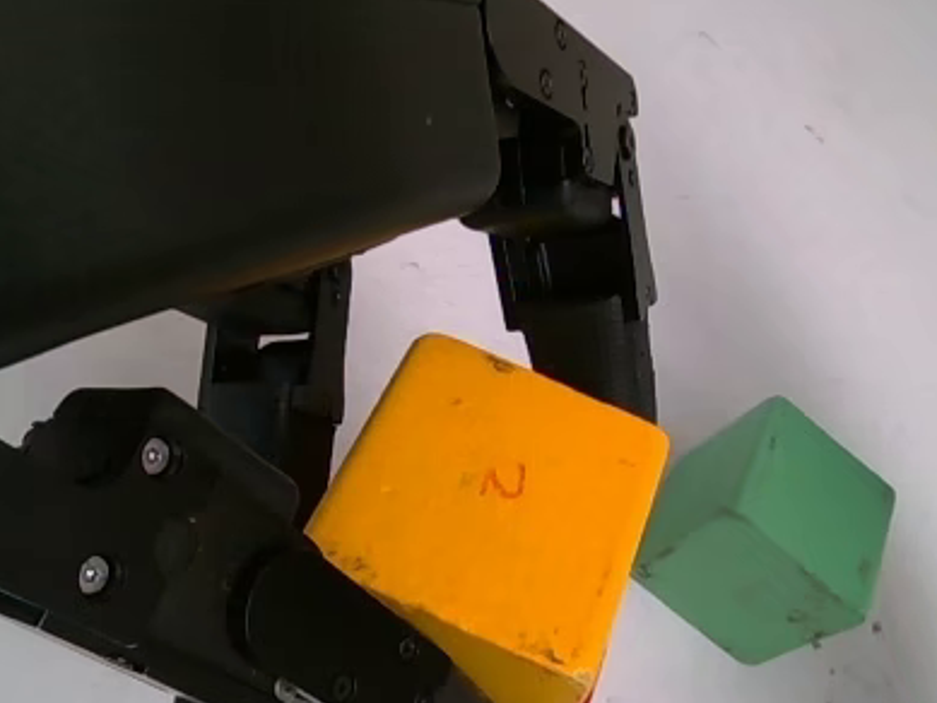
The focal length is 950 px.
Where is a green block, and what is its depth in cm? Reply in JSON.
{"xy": [769, 526], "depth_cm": 24.1}
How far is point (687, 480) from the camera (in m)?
0.278
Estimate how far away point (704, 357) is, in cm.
32.2
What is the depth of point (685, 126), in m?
0.366
